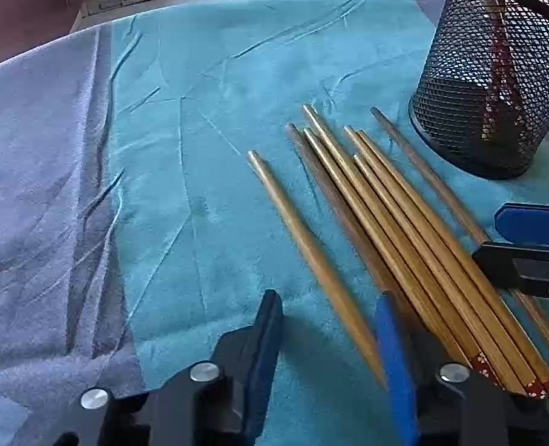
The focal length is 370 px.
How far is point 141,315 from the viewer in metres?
0.118

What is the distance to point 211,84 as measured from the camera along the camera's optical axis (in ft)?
0.618

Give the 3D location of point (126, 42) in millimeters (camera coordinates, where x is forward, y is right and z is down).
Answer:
(204, -98, -112)

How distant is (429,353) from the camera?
0.082 metres

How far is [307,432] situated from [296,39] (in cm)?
21.6

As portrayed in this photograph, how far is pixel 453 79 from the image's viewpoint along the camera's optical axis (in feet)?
0.462

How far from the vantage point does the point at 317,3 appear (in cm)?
24.3

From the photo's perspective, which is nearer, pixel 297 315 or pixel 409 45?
pixel 297 315

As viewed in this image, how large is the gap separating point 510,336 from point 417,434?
0.075 meters

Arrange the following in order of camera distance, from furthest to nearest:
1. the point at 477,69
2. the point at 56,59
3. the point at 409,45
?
the point at 409,45 > the point at 56,59 > the point at 477,69

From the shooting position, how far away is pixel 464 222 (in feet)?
0.465

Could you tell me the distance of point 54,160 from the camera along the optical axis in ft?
0.510

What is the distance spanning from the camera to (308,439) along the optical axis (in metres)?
0.097

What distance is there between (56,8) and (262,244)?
5.823 feet

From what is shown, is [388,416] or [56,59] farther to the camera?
[56,59]

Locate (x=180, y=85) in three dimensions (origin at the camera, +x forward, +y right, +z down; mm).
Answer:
(187, -52, -72)

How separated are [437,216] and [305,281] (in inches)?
2.38

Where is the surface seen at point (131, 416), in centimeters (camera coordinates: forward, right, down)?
(7.0, -3.3, 4.2)

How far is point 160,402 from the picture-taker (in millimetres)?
68

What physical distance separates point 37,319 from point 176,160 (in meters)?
0.088

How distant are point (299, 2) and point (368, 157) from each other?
15.9 centimetres

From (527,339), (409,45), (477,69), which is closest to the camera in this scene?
(527,339)

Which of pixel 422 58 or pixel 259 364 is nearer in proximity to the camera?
pixel 259 364
